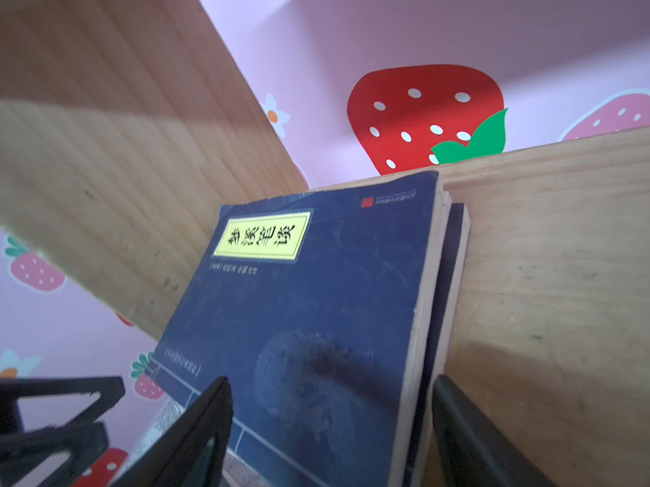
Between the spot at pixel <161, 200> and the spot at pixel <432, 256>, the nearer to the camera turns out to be the spot at pixel <432, 256>.
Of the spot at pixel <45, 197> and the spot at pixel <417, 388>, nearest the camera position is the spot at pixel <417, 388>.
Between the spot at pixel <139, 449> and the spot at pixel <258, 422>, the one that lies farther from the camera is the spot at pixel <139, 449>.
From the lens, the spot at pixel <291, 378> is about 12.0 cm away.
